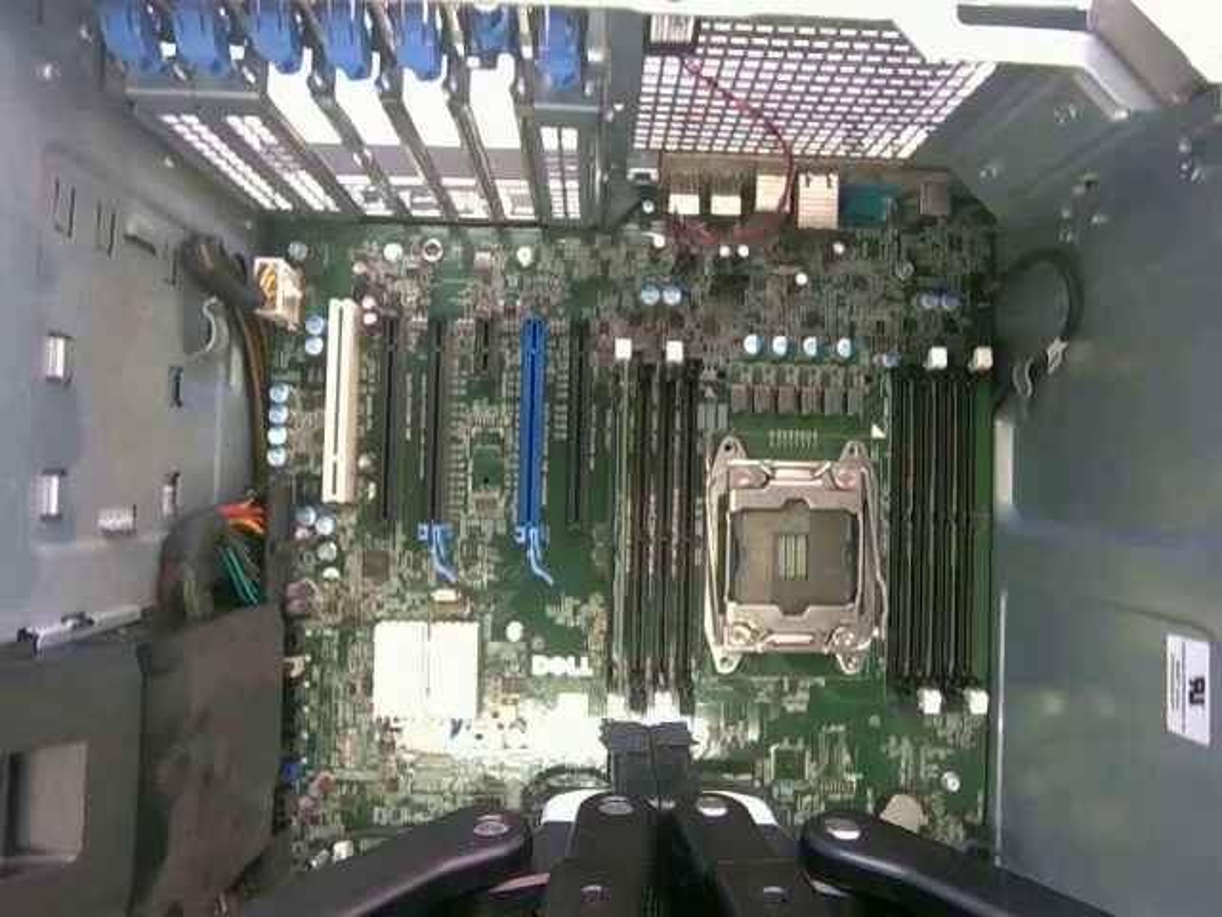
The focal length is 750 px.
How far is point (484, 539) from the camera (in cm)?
33.5
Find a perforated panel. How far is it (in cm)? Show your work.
Position in the image: (841, 88)
Edges: (642, 83), (972, 92)
Size in the image = sqrt((972 - 642)^2 + (92 - 83)^2) = 330 px
Actual size: about 11.2 cm
Depth = focal length * actual size / size in the image = 750 * 11.2 / 330 = 25.5 cm
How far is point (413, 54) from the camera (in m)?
0.217
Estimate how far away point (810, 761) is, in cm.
33.6
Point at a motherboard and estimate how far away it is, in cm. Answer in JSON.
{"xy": [575, 633], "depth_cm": 33.5}
